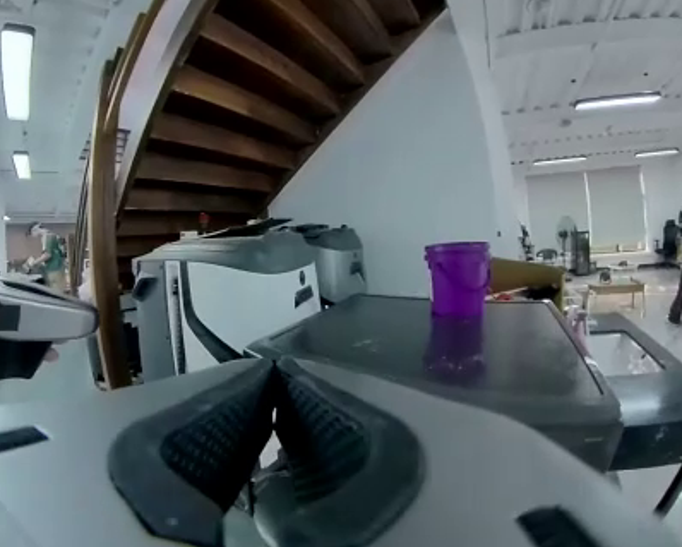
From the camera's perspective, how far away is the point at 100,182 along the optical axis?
1051 mm

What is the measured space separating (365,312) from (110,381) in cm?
163.4

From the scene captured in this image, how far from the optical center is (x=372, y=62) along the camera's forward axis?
150.6 centimetres

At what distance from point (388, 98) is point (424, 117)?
289 millimetres

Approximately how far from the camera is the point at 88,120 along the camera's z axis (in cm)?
155.6

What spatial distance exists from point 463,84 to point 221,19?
4.854 ft

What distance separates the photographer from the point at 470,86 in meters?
1.375

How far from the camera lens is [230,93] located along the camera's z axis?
108.1 centimetres

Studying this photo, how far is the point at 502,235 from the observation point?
5.194ft

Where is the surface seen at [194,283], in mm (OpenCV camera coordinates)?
(-445, 43, 716)

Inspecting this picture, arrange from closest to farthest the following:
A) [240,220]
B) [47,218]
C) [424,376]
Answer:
1. [424,376]
2. [240,220]
3. [47,218]

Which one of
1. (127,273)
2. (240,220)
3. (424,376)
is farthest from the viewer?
(240,220)

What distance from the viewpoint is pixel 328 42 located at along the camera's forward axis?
1.100 m

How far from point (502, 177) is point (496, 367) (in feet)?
5.838

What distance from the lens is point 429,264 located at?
691 millimetres

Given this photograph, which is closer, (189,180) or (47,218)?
(189,180)

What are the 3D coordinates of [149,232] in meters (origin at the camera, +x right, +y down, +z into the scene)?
(-1.362, -0.264, 1.519)

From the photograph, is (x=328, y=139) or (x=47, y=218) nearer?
(x=328, y=139)

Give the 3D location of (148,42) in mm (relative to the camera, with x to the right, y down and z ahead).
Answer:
(-1085, -1363, 877)

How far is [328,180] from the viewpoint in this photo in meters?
1.879

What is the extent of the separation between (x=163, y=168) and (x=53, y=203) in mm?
5619

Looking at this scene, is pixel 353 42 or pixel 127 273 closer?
pixel 353 42

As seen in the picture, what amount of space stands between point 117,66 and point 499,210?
252.9 centimetres
